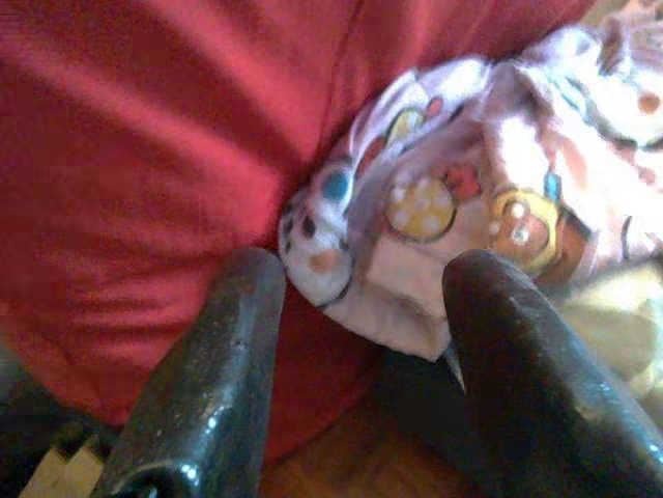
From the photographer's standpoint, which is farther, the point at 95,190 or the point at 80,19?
the point at 95,190

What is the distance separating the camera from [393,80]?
437 millimetres

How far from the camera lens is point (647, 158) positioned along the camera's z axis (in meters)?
0.387

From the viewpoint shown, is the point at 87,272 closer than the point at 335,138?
Yes

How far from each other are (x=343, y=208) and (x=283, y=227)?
60mm

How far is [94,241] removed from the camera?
0.826ft

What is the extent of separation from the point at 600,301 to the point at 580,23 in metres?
0.572

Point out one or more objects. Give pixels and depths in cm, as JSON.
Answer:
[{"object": "red pillow", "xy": [156, 136], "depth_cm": 22.1}]

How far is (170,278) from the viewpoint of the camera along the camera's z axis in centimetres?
32.5

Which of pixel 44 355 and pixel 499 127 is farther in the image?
pixel 499 127

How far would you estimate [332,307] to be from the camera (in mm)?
409

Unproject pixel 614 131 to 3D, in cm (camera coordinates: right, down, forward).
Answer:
(26.9, -11.1, 38.9)

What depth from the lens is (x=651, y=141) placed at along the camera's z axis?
39.7cm

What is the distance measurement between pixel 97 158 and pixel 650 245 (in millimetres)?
417

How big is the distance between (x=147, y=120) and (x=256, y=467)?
19.1cm

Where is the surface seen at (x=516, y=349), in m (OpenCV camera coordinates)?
(0.030, 0.016, 0.067)

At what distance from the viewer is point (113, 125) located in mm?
200

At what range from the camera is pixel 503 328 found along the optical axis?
72 millimetres
